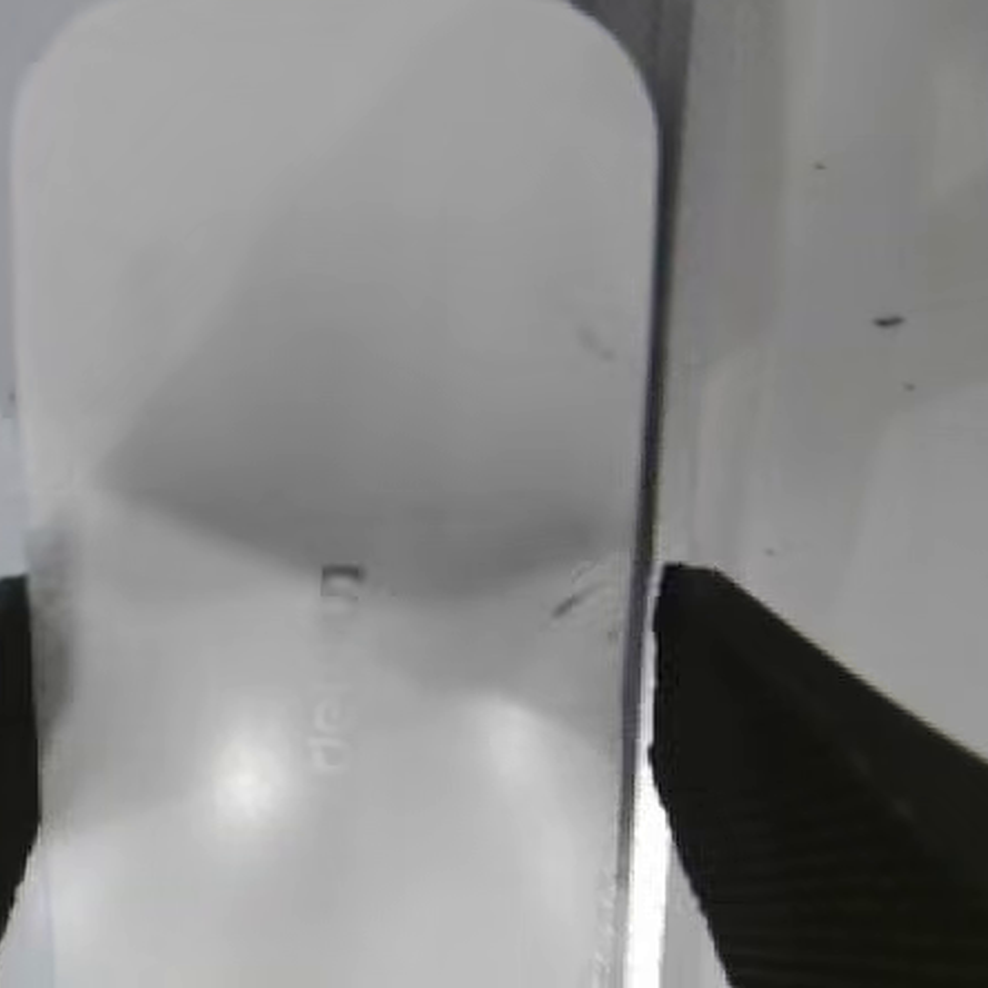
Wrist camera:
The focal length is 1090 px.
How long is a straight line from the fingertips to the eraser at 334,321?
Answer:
Looks like 3.8 centimetres.
